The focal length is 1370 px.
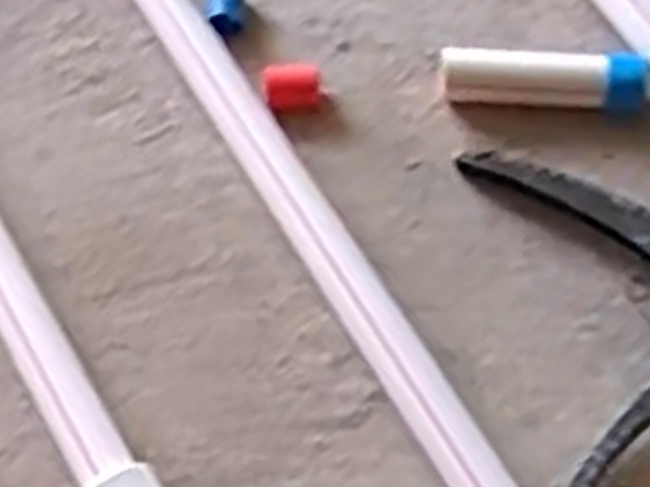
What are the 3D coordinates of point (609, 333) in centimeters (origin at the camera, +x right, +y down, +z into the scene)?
(13.1, 4.1, 62.4)

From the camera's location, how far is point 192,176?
0.675 m

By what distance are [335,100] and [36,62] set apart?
15.8cm

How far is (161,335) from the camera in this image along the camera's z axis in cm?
63.9

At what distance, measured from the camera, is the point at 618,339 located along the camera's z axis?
0.622 metres

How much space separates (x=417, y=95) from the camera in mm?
689

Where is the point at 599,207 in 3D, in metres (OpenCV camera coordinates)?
(0.127, -0.017, 0.627)

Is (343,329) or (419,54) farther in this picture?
(419,54)

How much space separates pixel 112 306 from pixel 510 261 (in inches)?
7.46

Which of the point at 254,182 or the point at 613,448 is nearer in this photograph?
the point at 613,448

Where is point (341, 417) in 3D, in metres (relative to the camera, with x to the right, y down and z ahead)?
(0.008, 0.079, 0.618)

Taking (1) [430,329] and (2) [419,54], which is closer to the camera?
(1) [430,329]

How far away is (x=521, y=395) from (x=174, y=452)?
158 millimetres

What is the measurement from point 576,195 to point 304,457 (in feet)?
0.572

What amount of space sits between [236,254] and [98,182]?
0.082 metres

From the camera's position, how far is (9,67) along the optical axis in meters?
0.713

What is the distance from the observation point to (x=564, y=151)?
668 mm

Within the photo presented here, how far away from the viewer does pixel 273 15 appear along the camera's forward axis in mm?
712

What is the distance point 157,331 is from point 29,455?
0.079m

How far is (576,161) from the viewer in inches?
26.19

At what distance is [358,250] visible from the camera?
654mm
